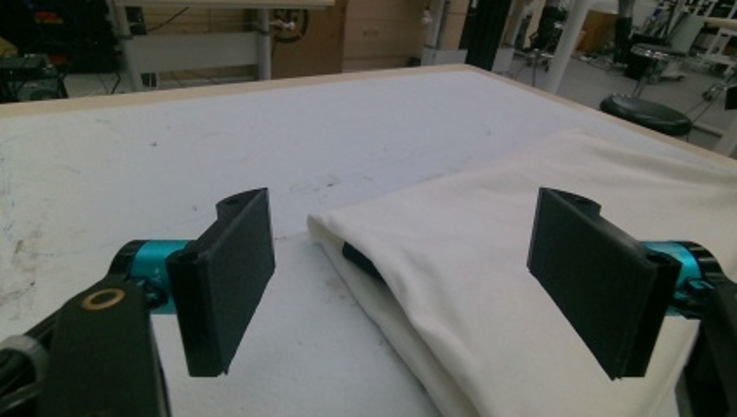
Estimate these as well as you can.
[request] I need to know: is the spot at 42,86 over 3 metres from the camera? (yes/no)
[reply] No.
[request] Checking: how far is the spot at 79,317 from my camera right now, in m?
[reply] 0.06 metres.
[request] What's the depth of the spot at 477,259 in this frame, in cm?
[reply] 23 centimetres.
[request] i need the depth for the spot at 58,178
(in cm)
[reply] 25 centimetres.
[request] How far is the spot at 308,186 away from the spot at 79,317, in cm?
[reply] 22 centimetres.
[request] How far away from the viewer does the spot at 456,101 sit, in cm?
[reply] 49 centimetres.
